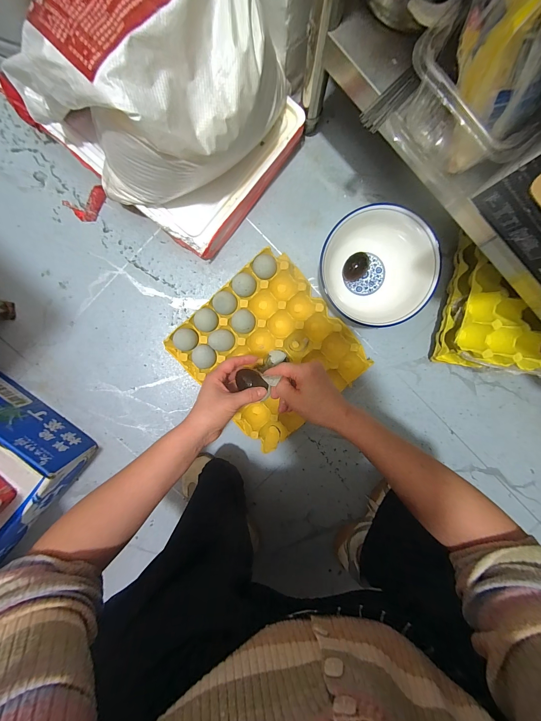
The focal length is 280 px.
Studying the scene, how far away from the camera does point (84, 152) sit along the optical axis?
0.466 meters

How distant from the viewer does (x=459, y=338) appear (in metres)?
0.492

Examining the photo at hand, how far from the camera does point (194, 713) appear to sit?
0.179 metres

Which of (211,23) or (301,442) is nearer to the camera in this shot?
(211,23)

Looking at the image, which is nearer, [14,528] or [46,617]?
[46,617]

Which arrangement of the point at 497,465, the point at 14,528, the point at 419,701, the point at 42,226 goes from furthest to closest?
1. the point at 497,465
2. the point at 42,226
3. the point at 14,528
4. the point at 419,701

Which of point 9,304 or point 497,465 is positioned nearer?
point 9,304

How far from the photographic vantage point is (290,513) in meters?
0.598

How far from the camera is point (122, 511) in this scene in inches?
11.49

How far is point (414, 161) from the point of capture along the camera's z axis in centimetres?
35.9

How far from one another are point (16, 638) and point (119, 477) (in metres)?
0.132

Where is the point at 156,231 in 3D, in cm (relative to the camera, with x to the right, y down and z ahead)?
(-21.9, -24.8, 53.5)

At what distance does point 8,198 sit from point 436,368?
0.877m

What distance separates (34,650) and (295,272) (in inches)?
21.69

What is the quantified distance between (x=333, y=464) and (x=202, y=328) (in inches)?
15.31

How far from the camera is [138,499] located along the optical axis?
30.3 centimetres

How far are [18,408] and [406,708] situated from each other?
0.651m

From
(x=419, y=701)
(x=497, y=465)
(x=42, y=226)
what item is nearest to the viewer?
(x=419, y=701)

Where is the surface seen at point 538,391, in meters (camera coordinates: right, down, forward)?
(0.535, 0.062, 0.558)

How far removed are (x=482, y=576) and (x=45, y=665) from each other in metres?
0.346

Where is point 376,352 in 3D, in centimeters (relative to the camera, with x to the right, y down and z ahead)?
(21.6, -1.5, 56.9)

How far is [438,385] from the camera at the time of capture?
1.862 feet

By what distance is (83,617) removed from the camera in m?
0.230
